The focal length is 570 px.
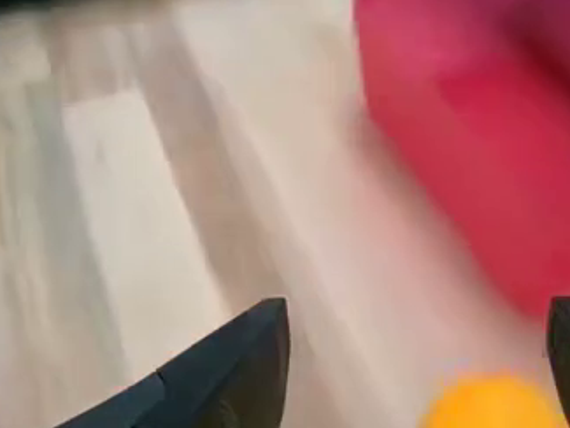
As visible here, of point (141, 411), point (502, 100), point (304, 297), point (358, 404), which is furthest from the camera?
point (502, 100)

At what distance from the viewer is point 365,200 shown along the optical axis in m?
0.278

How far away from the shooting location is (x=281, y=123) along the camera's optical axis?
0.315 meters

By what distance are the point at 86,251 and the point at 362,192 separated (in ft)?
0.427

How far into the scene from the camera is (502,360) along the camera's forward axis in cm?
22.3

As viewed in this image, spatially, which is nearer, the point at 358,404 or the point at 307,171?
the point at 358,404

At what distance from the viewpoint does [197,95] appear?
1.090 feet

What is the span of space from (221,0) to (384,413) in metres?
0.291

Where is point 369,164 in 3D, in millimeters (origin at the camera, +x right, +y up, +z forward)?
(44, 26, 294)

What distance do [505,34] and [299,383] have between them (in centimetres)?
24.0

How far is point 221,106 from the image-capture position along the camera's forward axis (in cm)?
32.6

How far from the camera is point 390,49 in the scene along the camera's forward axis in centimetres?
24.7

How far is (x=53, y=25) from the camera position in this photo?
0.381 metres

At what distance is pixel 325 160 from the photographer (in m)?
0.296

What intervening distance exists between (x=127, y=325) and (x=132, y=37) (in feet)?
0.651

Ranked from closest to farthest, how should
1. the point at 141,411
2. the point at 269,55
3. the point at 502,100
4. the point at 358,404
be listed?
the point at 141,411, the point at 358,404, the point at 502,100, the point at 269,55

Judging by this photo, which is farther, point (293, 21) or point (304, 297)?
point (293, 21)

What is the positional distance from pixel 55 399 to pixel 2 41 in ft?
0.787

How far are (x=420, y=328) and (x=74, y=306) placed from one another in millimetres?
146

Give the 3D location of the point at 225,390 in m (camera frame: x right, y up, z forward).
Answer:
(-0.007, -0.023, 0.074)

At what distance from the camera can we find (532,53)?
317 mm

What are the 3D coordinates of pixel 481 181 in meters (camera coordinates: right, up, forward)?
(0.076, 0.013, 0.213)

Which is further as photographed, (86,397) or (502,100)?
(502,100)
